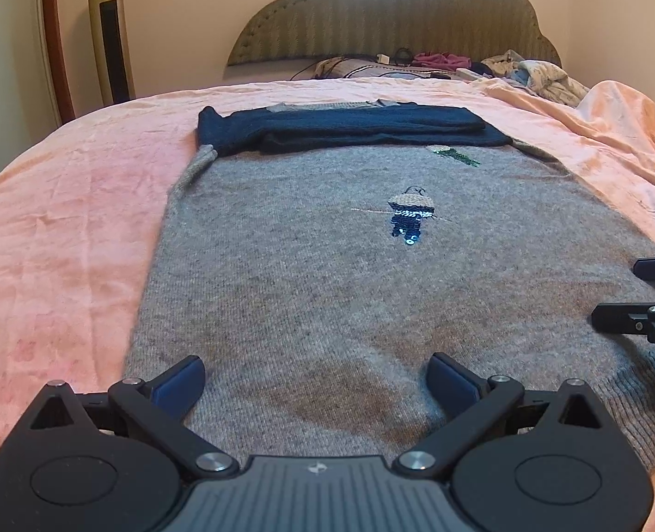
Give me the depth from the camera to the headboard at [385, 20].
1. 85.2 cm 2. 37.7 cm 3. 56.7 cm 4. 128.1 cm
4
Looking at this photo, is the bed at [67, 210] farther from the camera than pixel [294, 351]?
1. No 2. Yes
2
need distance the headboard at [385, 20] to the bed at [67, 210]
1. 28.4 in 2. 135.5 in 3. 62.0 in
3
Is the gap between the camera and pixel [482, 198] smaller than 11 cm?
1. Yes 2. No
2
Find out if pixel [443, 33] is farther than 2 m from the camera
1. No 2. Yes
1
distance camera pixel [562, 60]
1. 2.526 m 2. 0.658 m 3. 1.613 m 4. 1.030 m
3
